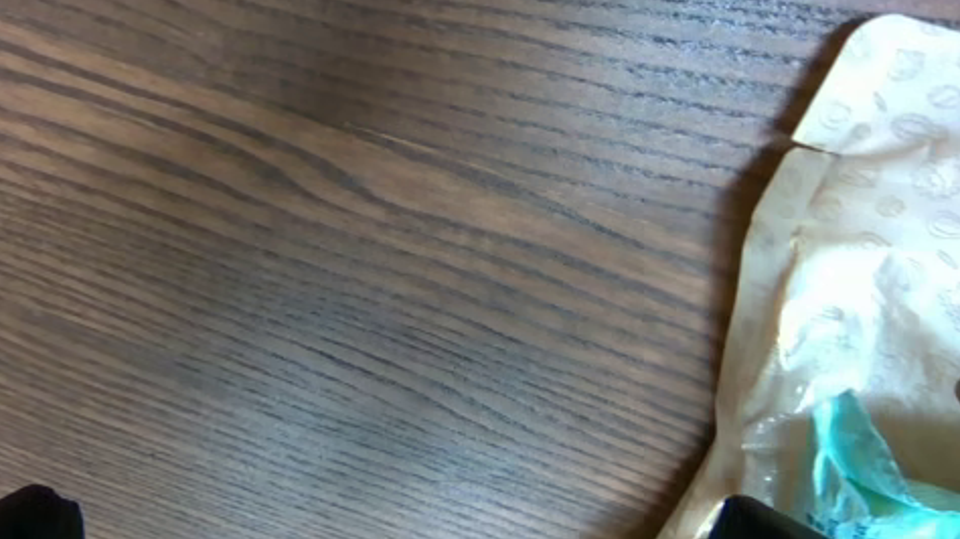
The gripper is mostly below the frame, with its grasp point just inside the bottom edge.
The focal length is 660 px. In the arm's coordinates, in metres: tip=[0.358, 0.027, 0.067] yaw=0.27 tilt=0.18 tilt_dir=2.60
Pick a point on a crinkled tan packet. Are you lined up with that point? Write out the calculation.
Crinkled tan packet: pixel (886, 262)
Going straight down, the gripper lands at: (422, 334)
Gap right in the picture: about 0.101 m
Gap up in the picture: about 0.025 m
Picture right, in the arm's axes = (cos(yaw), sin(yaw)) = (cos(0.27), sin(0.27)) = (0.964, 0.267)
Picture up, in the arm's axes = (-sin(yaw), cos(yaw)) = (-0.267, 0.964)
Move = gap right * picture right + gap up * picture up = 0.101 * (0.964, 0.267) + 0.025 * (-0.267, 0.964) = (0.091, 0.051) m
Goal = tip + move = (0.358, 0.027) + (0.091, 0.051) = (0.449, 0.078) m
Distance to move = sqrt(0.091^2 + 0.051^2) = 0.104 m
Lined up (within 0.02 m)? 0.104 >= 0.02, so no
